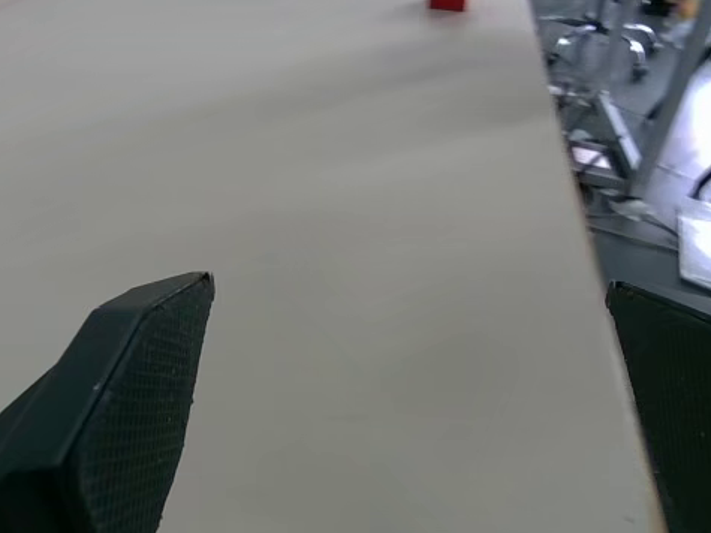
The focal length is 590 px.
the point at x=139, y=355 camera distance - 2.8 in
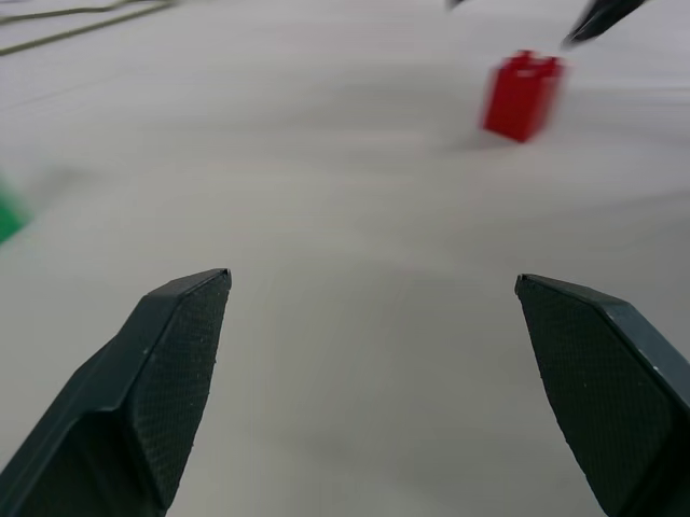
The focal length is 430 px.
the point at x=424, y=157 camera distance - 9.1 in
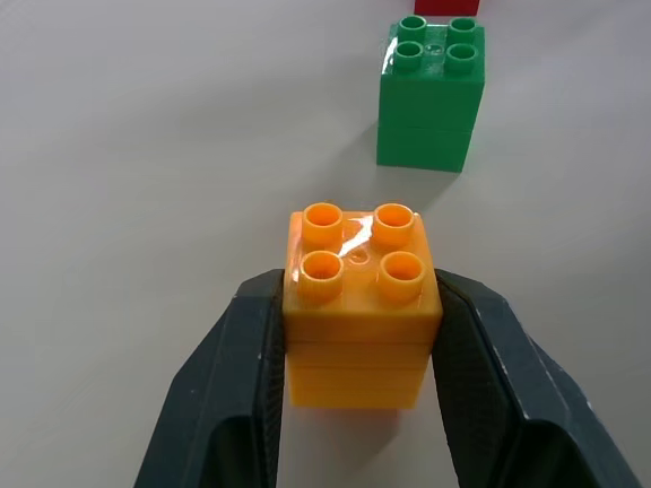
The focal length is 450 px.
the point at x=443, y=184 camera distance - 5.9 in
